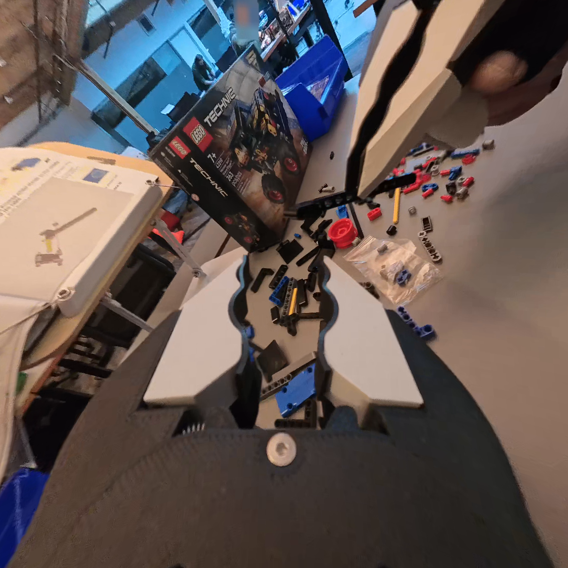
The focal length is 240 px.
Operator: The spot at pixel column 191, row 206 from the spot at pixel column 98, row 235, distance, in cm? A rough figure will do.
Robot: 425 centimetres
Operator: Depth to the spot at pixel column 508, row 185, please. I need it in cm. A rough figure will do.
Robot: 20 centimetres
Operator: depth from camera for the spot at pixel column 191, row 206
I need it in cm. A rough figure will do.
Robot: 411 centimetres
Operator: Which one is more distant from the lens: the spot at pixel column 98, row 235 or the spot at pixel column 447, row 233?
Robot: The spot at pixel column 98, row 235
Operator: I'd like to know how much farther the spot at pixel column 561, row 335 is than the spot at pixel column 467, row 79 from where the camera is. I need it in cm. A rough figure will do.
Robot: 3 centimetres
Operator: Distance of the spot at pixel column 447, row 233 relative to the spot at pixel column 508, row 185, in cm? A rough figure will do.
Robot: 6 centimetres
Operator: Find the distance between the spot at pixel column 248, row 175 and the camera. I need it in cm. A rough figure will do.
Robot: 33 centimetres
Operator: How far is the spot at pixel column 467, row 79 away from the spot at pixel column 248, row 175, in cm? A rough figure will do.
Robot: 27 centimetres
